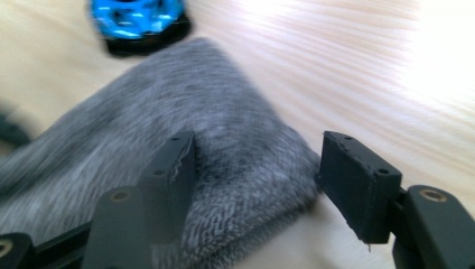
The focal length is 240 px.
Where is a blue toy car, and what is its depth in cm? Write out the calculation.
Position in the image: (142, 25)
Endpoints: (98, 28), (191, 28)
Span in the image = 191 − 98 = 93 px
True span ≈ 6.3 cm
Distance from the camera = focal length × true span / span in the image = 240 × 6.3 / 93 = 16.3 cm
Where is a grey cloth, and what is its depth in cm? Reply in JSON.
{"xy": [185, 92], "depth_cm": 11.8}
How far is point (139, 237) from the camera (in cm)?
4.9
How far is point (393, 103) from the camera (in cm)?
14.0
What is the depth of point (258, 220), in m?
0.086
